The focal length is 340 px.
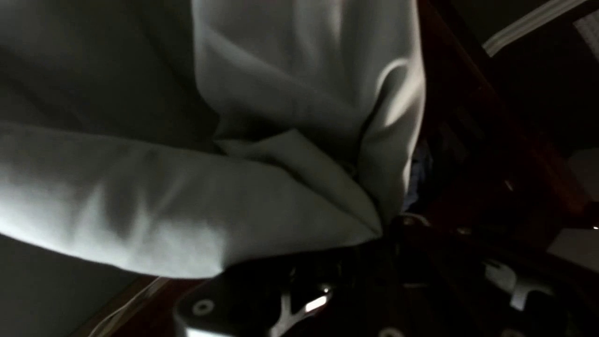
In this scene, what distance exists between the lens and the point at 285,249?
0.105m

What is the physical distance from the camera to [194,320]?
0.081 meters

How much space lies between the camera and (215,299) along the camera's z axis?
0.088 metres

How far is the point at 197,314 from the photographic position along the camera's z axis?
0.083 m

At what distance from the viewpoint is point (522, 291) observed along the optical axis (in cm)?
10.3

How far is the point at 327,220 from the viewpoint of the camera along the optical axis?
0.114 meters

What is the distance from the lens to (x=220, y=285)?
0.093 meters

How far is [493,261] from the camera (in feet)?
0.357

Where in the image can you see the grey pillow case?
[262,201]

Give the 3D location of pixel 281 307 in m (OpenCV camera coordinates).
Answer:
(-0.006, 0.042, 0.105)
